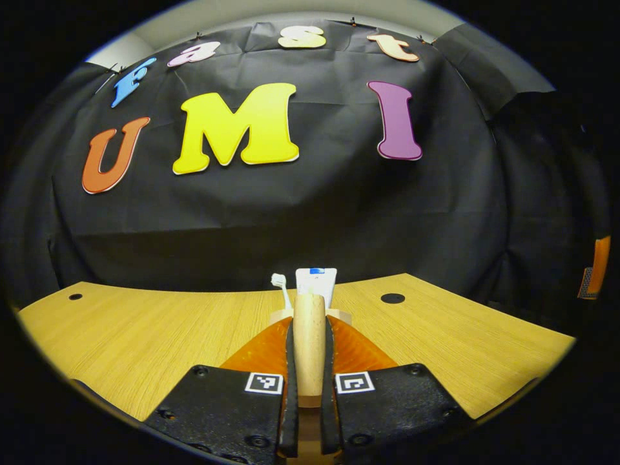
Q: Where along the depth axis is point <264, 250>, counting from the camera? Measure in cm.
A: Point <264, 250> lies at roughly 43.4 cm from the camera.
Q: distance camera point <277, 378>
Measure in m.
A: Measured from the camera, point <277, 378> is 0.064 m away.
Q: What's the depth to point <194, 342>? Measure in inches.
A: Seen from the camera, point <194, 342> lies at a depth of 9.2 in.
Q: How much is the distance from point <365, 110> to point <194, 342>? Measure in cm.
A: The straight-line distance between point <365, 110> and point <194, 342> is 59.8 cm.
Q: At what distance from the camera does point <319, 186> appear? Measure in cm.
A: From the lens, point <319, 186> is about 41.2 cm away.
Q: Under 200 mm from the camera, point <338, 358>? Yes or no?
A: Yes.
